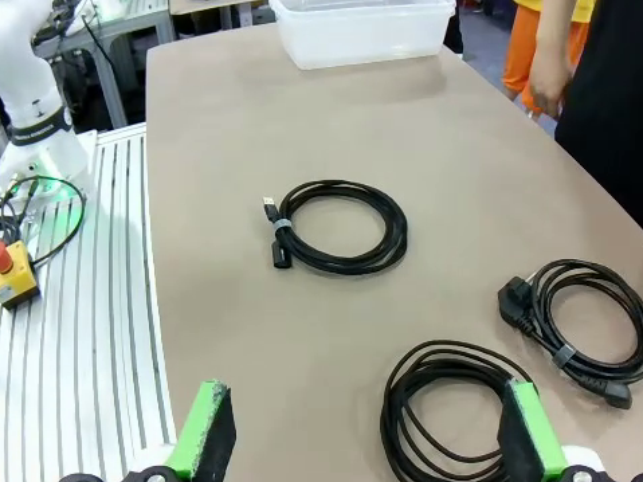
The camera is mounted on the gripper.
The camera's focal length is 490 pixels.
(1) Estimate the distance between the camera and the coils located at (x=453, y=419). [centimetres] A rough figure will do. Tell me briefly.
Solution: Approximately 39 cm.
(2) how far is point (x=149, y=163) from the coils located at (x=453, y=419) in real life
[centimetres] A rough figure will do. Tell me briefly.
Solution: Best guess: 53 cm.
(3) Range to point (x=149, y=163) in centimetres? A rough figure will do. Answer in a sentence.
Solution: That's 67 cm.
(4) Please tell me the depth of point (x=489, y=290) as seen from the camera. [centimetres] A rough figure will do. Tell me briefly.
Solution: 49 cm from the camera.
(5) Quick one: depth of point (x=493, y=70) in centimetres? A rough figure will do. Answer in a sentence.
Solution: I'd estimate 277 cm.
